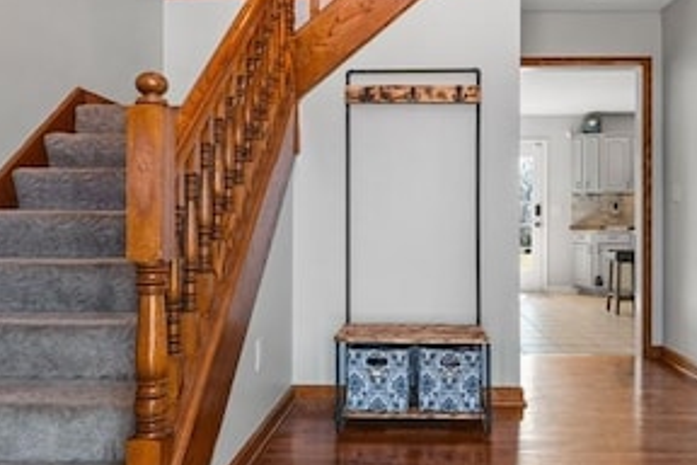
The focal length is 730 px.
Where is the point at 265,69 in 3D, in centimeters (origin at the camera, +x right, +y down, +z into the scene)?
(-35, -70, 315)

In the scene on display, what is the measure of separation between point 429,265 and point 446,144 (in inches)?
24.9

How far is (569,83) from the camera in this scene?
309 inches

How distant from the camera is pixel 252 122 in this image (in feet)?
9.71

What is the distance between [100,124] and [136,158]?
1.95 meters

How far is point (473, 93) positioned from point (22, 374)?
7.70 feet

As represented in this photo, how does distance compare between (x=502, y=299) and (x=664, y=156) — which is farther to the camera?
(x=664, y=156)

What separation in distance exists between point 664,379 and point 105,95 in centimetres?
362

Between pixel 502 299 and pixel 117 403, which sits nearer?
pixel 117 403

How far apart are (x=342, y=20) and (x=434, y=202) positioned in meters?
1.04

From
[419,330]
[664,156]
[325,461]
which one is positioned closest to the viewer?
[325,461]

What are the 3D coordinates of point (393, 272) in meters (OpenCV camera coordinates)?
(0.24, 0.20, 3.81)

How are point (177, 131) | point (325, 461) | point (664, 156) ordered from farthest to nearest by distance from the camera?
point (664, 156)
point (325, 461)
point (177, 131)

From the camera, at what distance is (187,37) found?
437 centimetres

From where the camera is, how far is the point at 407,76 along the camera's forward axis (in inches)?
147

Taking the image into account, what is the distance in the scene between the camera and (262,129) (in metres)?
3.09

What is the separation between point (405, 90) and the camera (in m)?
3.69

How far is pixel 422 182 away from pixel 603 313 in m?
4.64

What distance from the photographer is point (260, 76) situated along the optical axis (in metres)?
3.06

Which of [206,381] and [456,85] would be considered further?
[456,85]

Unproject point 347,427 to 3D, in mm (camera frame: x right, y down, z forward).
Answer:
(6, 893, 3398)

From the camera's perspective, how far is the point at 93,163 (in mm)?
3458

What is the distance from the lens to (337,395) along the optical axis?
3.36 m
